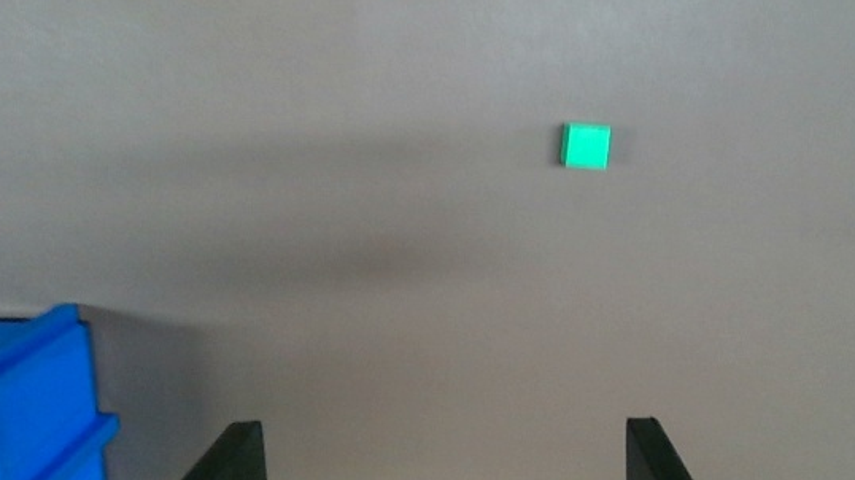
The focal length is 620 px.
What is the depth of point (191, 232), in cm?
57.3
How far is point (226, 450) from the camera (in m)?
0.132
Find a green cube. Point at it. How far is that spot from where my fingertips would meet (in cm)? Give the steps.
Where the fingertips would meet: pixel (446, 428), depth ≈ 16.4 cm
Green cube: pixel (587, 148), depth ≈ 53.6 cm
Ahead = object depth − fingertip depth = 53.6 − 16.4 = 37.2 cm
Right of the fingertips ≈ 9.8 cm
Down from the fingertips ≈ -10.8 cm
Straight-line distance = √(ahead² + right² + down²) = √(37.2² + 9.8² + (-10.8)²) = 40.0 cm
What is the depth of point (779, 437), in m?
0.623
